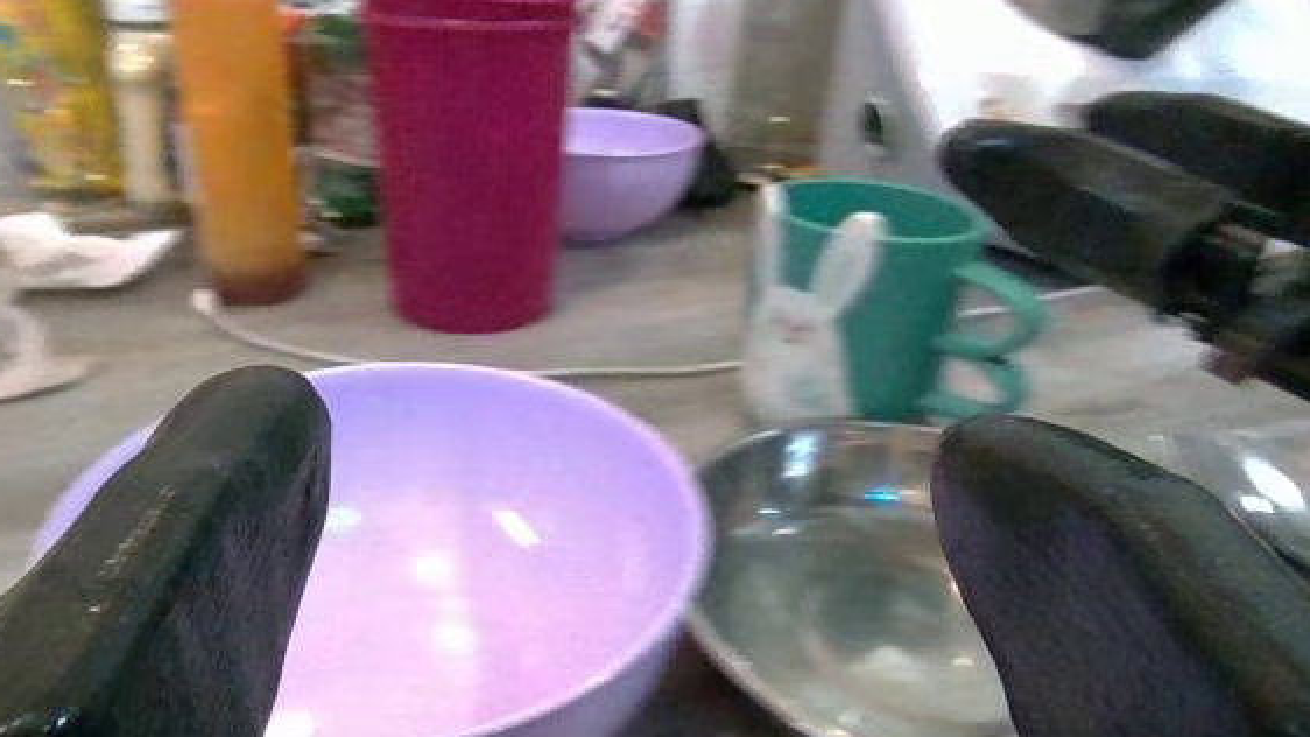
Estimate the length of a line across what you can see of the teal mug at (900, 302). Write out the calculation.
Actual size ≈ 9.7 cm
Edge pixels: (749, 302), (1040, 302)
Size in the image = 1040 - 749 = 291 px
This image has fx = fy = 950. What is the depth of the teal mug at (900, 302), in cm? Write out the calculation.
Depth = focal length * actual size / size in the image = 950 * 9.7 / 291 = 31.7 cm
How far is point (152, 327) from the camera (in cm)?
45.0
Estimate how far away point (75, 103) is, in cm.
57.4
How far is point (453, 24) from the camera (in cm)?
39.2
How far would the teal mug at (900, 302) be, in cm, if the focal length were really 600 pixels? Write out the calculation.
Depth = focal length * actual size / size in the image = 600 * 9.7 / 291 = 20.0 cm
